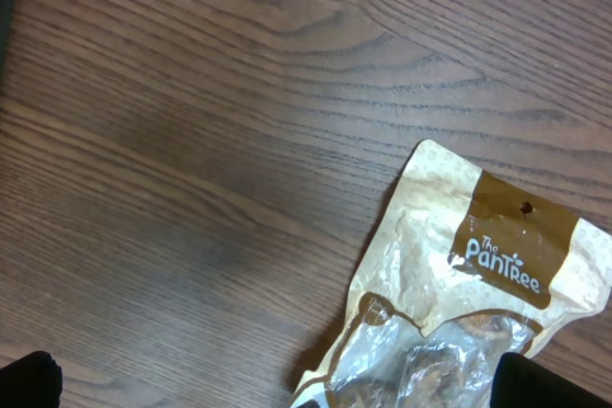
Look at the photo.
- distance, fingertips to the beige snack pouch (cm): 19.8
